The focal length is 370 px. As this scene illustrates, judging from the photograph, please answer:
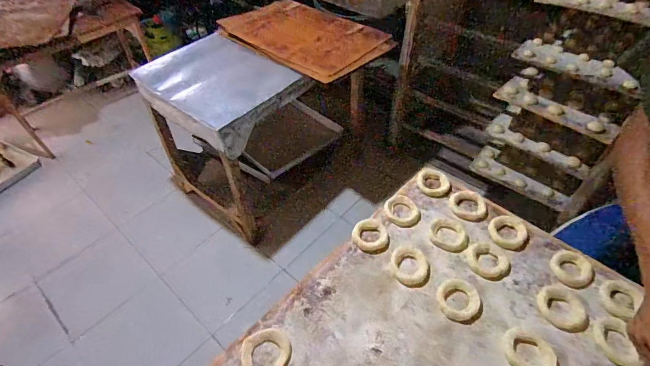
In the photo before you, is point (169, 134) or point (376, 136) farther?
point (376, 136)

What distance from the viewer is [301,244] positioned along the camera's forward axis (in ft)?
6.155

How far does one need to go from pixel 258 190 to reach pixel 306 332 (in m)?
1.297

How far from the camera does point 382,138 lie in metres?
2.088

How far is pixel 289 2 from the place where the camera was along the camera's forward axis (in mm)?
1784

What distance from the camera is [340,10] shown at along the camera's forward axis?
1.907 metres

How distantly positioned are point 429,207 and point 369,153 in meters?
1.441

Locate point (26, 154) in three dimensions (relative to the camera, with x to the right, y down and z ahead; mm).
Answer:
(-1870, -178, 2270)

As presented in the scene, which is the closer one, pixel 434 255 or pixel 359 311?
pixel 359 311

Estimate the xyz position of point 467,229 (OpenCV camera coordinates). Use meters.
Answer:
(0.246, 0.081, 0.647)

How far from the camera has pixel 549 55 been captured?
1326 millimetres

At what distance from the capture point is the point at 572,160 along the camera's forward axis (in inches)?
62.44

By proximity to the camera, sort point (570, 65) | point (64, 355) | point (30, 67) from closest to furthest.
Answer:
point (570, 65) → point (64, 355) → point (30, 67)

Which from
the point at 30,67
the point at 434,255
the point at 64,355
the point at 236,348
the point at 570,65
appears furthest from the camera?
the point at 30,67

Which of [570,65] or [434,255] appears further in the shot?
[570,65]

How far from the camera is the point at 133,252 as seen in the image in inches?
71.25

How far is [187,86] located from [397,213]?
1.102 metres

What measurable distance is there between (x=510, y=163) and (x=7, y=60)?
9.160 ft

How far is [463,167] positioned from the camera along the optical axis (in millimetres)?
2005

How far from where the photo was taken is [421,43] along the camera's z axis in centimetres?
186.9

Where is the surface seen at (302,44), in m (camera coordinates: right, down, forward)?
(-0.100, -0.606, 1.623)

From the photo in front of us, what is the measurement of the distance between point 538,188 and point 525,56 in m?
0.659

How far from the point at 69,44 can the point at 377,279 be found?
8.582 ft
